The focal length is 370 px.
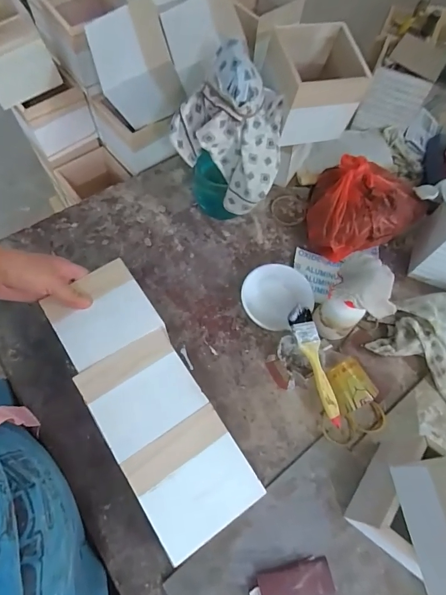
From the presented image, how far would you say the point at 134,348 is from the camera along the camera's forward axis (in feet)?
1.538

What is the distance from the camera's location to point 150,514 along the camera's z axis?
39.1 centimetres

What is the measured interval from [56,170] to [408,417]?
0.794 m

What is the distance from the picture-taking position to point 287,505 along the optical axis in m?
0.501

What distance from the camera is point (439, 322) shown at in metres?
0.579

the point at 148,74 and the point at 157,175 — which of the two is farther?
the point at 157,175

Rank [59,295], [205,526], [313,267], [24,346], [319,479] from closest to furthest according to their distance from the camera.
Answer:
[205,526] → [59,295] → [319,479] → [24,346] → [313,267]

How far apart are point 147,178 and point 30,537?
0.617m

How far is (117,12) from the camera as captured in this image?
0.581 metres

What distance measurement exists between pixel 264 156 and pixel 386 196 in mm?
224

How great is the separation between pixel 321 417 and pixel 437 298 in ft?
0.895

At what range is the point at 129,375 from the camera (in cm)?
45.2

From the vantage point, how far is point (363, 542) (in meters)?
0.491

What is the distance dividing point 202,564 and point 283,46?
0.740m

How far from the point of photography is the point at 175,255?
66.1 cm

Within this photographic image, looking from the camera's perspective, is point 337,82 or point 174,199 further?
point 174,199

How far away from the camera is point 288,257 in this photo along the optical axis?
0.669 meters

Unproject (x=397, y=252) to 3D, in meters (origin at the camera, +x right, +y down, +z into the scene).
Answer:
(0.327, -0.084, 0.690)

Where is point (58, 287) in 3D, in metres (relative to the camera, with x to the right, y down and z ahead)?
(-0.199, -0.012, 0.445)

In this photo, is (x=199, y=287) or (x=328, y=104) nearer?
(x=328, y=104)

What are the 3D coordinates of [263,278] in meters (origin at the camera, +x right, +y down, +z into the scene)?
(0.066, -0.031, 0.613)

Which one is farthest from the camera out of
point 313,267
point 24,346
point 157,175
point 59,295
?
point 157,175

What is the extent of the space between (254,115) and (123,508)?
1.856 ft
